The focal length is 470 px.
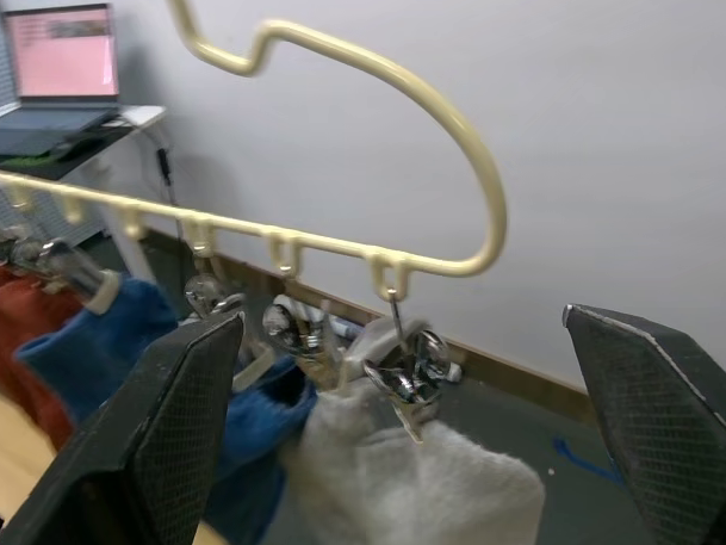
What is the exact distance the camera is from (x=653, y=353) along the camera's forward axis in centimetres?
7.4

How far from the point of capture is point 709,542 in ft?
0.21

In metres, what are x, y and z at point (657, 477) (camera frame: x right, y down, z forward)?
(0.047, 0.033, 0.073)

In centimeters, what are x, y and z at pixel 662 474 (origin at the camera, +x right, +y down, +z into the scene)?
(4.7, 3.2, 7.2)

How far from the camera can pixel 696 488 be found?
64mm

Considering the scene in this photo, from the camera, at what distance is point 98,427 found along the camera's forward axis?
0.06 meters

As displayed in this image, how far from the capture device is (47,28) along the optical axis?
1.05 m

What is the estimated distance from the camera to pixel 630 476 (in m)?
0.08

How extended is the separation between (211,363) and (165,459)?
0.069 feet

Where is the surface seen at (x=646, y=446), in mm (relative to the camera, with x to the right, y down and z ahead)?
(47, 29, 76)

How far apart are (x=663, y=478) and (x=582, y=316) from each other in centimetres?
3.5

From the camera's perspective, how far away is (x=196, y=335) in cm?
8.3

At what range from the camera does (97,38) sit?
1.03 m

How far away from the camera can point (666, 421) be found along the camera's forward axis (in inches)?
2.78

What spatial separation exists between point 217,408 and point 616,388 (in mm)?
74
